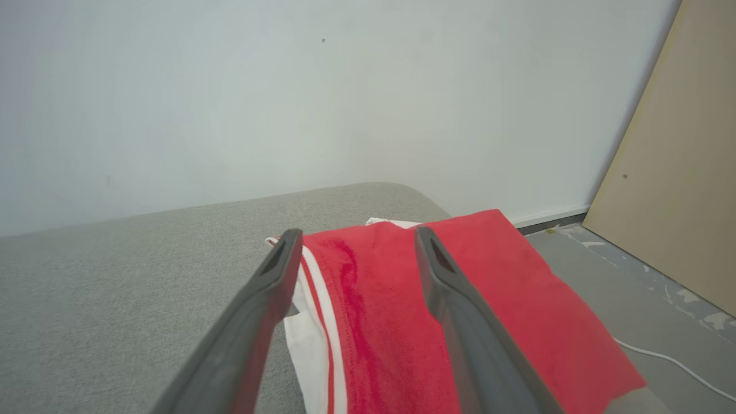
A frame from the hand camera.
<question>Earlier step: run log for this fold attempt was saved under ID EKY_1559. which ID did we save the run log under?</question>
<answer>EKY_1559</answer>
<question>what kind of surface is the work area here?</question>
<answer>It's a grey, fabric-like textured surface next to a wall.</answer>
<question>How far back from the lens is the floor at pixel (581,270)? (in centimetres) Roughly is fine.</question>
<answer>about 80 cm</answer>
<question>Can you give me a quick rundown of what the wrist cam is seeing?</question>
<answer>Two dark gripper fingers are pointed at a red piece of fabric with white edging, lying on a grey textured surface. Behind it is a plain pale wall, with a beige panel on the right. A thin white cable runs along the lower right.</answer>
